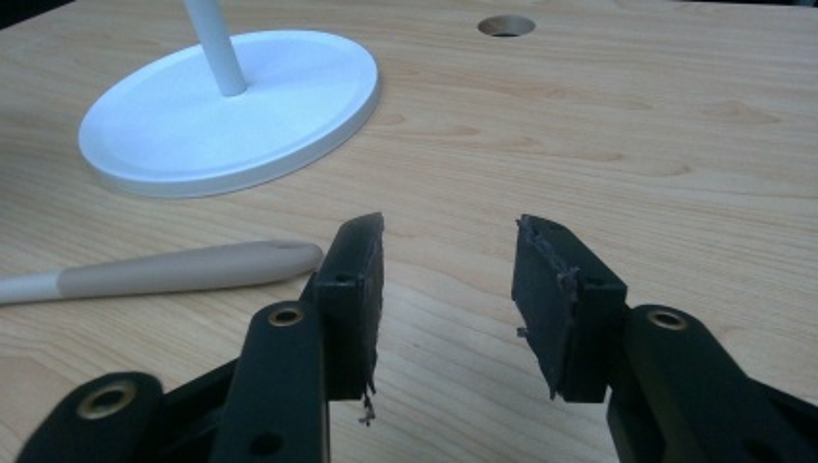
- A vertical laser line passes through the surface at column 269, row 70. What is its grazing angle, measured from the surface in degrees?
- 90 deg
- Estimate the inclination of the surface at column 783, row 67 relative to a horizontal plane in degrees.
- 0 deg
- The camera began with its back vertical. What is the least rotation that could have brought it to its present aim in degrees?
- 47 deg
